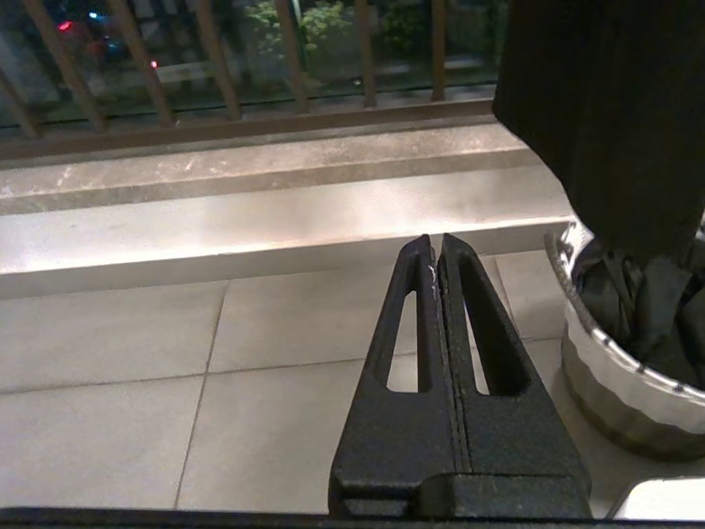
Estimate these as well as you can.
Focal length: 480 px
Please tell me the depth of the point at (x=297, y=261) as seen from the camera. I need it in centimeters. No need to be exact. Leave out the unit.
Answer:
104
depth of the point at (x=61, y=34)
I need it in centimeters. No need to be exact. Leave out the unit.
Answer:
84
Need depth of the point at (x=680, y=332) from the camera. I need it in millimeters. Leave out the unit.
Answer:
519
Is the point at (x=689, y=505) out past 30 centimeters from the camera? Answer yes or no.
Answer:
yes
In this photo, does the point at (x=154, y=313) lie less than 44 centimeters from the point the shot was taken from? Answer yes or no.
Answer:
no
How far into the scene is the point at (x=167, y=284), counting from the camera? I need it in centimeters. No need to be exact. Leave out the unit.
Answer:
109
